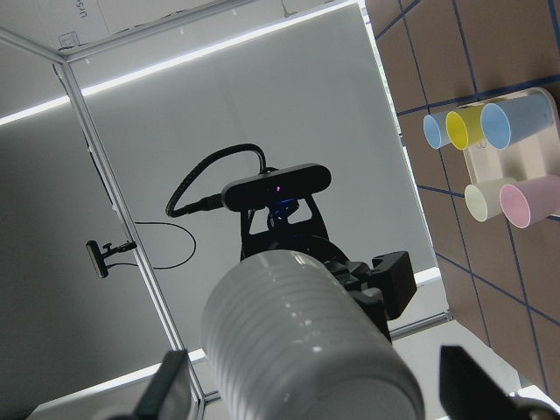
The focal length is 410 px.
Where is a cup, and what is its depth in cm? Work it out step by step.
Position in the image: (528, 200)
Opposite edges: (528, 180), (537, 221)
Size in pixels = sqrt((537 - 528)^2 + (221 - 180)^2) = 42 px
Actual size ≈ 6.8 cm
Depth = focal length * actual size / size in pixels = 410 * 6.8 / 42 = 66.4 cm
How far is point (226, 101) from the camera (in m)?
2.308
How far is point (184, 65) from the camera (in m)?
2.265
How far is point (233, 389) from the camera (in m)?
0.158
